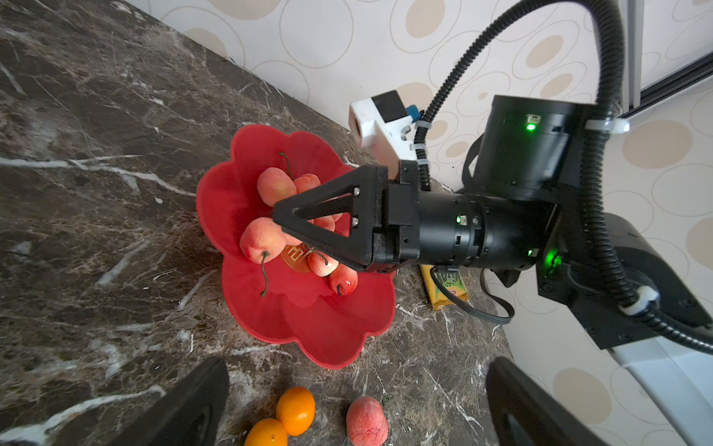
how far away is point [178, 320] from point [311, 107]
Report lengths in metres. roughly 0.378 metres
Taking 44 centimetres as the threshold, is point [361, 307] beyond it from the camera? no
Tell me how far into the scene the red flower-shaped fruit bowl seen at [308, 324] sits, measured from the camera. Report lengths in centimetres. The depth is 27.5 centimetres.
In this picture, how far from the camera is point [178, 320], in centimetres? It's 21.5 centimetres away.
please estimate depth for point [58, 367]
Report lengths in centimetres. That's 16.3 centimetres.
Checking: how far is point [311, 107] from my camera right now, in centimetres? It's about 47.6 centimetres away.
